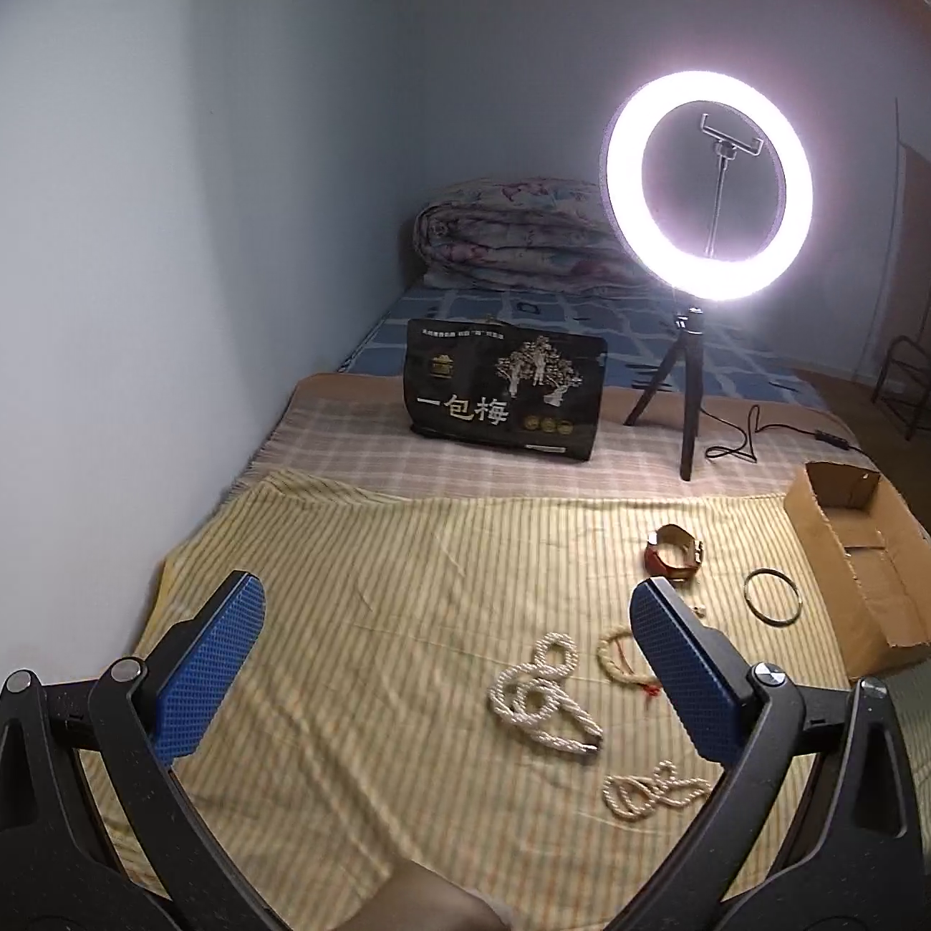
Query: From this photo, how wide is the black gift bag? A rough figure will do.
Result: 144 mm.
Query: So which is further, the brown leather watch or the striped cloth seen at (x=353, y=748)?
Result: The brown leather watch.
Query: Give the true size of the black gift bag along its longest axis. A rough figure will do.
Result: 235 mm.
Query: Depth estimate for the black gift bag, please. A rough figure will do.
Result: 515 mm.
